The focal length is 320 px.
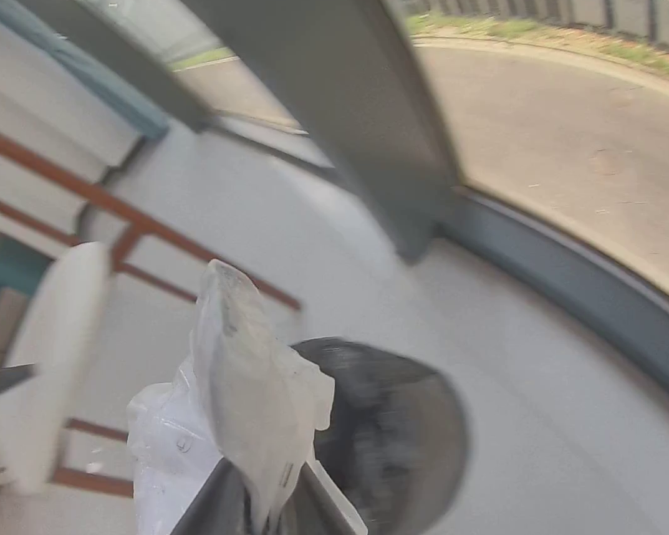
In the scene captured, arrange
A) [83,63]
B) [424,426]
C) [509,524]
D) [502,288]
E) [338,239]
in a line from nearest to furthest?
1. [424,426]
2. [509,524]
3. [502,288]
4. [338,239]
5. [83,63]

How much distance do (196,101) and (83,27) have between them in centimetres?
66.3

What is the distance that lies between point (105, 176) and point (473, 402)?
9.581ft

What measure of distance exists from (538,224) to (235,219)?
0.819m

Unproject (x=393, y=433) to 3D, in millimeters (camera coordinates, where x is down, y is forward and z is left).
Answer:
(142, 263, -55)

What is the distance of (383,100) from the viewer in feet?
1.249

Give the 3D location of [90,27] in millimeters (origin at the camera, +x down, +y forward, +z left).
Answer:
(-1131, 1001, 1031)

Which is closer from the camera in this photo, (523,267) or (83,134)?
(523,267)

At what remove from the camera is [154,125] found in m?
1.900

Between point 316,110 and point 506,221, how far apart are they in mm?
344

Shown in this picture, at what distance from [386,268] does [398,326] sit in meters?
0.121

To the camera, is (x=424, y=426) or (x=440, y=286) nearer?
(x=424, y=426)

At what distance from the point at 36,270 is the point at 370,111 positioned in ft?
9.425

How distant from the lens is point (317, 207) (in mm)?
815

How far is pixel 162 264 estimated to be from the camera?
1.134m

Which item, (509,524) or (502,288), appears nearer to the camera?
(509,524)

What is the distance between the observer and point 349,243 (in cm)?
70.9

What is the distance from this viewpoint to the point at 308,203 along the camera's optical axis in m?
0.841

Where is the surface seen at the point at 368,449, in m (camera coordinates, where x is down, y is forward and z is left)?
(0.159, 0.264, -0.035)

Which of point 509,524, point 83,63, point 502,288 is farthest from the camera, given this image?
point 83,63

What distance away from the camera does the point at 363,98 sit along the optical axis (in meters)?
0.363

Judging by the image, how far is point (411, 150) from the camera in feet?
1.472

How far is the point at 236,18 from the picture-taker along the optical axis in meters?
0.242
